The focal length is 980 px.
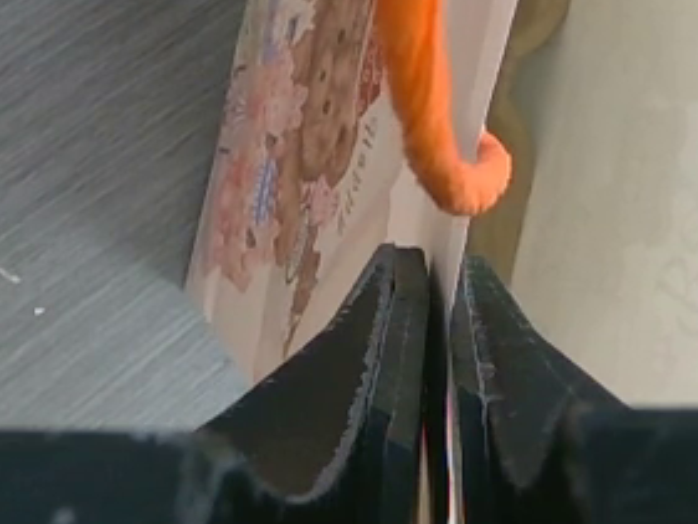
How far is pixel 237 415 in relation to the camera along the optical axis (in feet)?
0.285

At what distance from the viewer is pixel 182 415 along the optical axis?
390 mm

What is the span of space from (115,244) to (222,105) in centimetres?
6.5

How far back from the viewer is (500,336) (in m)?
0.105

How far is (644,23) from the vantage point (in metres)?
0.277

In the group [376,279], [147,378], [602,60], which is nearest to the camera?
[376,279]

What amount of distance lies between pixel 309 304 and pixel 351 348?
0.316 ft

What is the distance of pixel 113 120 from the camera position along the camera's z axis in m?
0.365

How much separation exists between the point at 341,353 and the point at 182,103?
285 millimetres

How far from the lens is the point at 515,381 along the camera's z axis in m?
0.093

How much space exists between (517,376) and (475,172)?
35 millimetres

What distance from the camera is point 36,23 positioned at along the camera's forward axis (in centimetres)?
35.3

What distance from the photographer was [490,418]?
8.3cm

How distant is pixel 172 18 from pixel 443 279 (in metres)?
0.268

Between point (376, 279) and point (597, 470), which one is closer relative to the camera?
point (597, 470)

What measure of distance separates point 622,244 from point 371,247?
0.132m

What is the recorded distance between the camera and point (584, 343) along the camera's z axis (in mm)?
285

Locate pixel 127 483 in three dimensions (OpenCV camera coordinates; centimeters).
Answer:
(-0.7, 0.7, 3.5)

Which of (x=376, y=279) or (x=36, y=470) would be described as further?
(x=376, y=279)

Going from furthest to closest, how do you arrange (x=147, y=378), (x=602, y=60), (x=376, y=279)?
1. (x=147, y=378)
2. (x=602, y=60)
3. (x=376, y=279)

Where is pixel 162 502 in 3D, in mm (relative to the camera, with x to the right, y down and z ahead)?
(-6, 8, 34)

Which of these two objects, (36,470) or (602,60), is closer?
(36,470)

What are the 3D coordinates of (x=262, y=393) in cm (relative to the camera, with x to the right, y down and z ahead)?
(-0.8, 1.2, 9.2)
